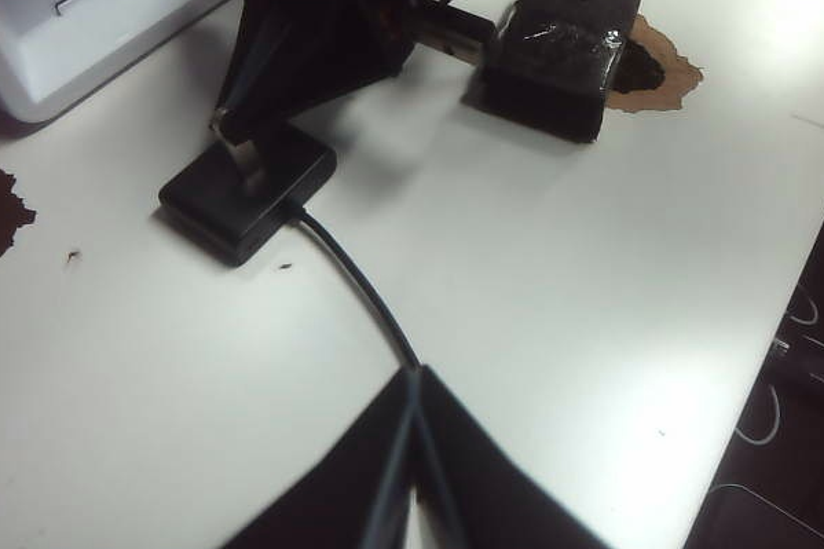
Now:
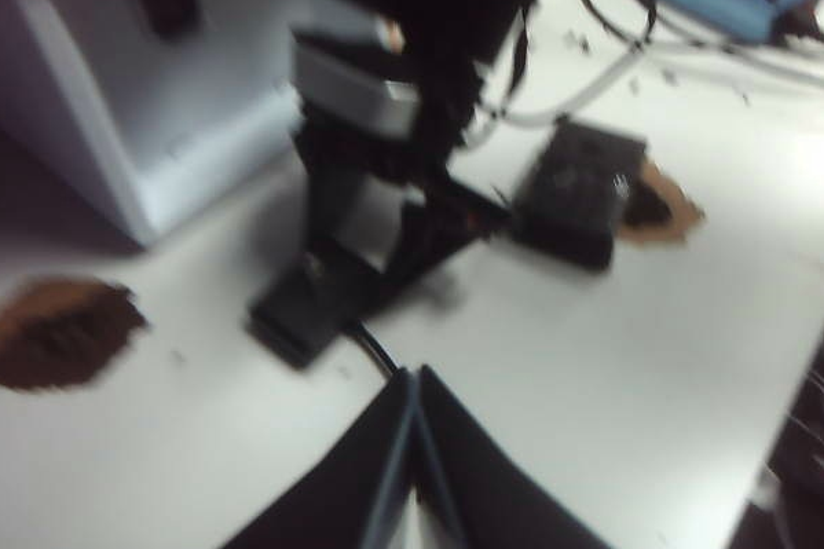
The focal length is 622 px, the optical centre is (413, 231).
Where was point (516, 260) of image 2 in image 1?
[487, 132]
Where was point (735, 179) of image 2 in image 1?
[735, 35]
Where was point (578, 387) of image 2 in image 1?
[562, 273]
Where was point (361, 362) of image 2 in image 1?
[307, 255]
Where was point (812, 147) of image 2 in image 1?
[817, 0]
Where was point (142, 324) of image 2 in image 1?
[30, 219]
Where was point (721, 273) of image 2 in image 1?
[722, 139]
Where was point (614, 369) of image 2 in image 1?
[603, 251]
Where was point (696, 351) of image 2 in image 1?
[696, 228]
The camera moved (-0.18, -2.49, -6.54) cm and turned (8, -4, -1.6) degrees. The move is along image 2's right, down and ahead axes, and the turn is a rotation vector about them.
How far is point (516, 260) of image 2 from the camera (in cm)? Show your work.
Match in image 1: (487, 132)
Lens distortion: small
With the camera's turn undone = (487, 132) rotated by (-8, 4, 1.6) degrees = (532, 222)
Disparity in y = 222 − 260 = -38 px
Pixels from centre = 222 − 231 = -9 px
Depth = (focal length × move down − pixels from centre × move ahead) / disparity = (622 × (-2.49) − (-9) × (-6.54)) / (-38) = (-1548.78 − 58.86) / (-38) = -1607.64 / (-38) = 42.3 cm
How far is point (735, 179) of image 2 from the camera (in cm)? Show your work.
Match in image 1: (735, 35)
Lens distortion: small
With the camera's turn undone = (735, 35) rotated by (-8, 4, 1.6) degrees = (785, 131)
Disparity in x = 785 − 735 = 50 px
Pixels from centre = 785 − 413 = 372 px
Depth = (focal length × move right − pixels from centre × move ahead) / disparity = (622 × (-0.18) − 372 × (-6.54)) / 50 = (-111.96 − (-2432.88)) / 50 = 2320.92 / 50 = 46.4 cm
